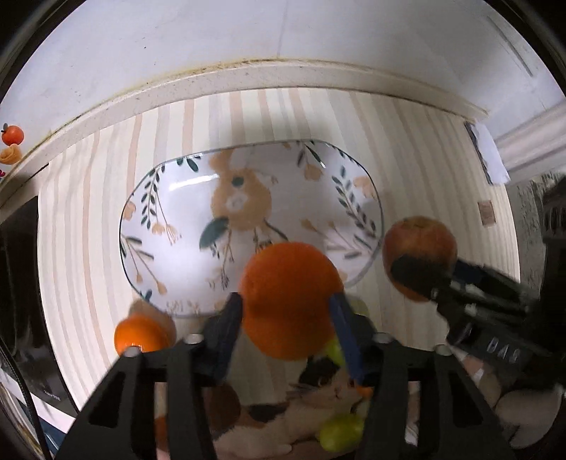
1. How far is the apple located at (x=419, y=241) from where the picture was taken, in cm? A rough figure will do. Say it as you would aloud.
thirteen centimetres
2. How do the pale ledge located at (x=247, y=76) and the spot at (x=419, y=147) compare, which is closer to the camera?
the pale ledge located at (x=247, y=76)
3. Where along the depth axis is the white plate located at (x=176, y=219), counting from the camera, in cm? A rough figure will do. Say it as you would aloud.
twenty-one centimetres
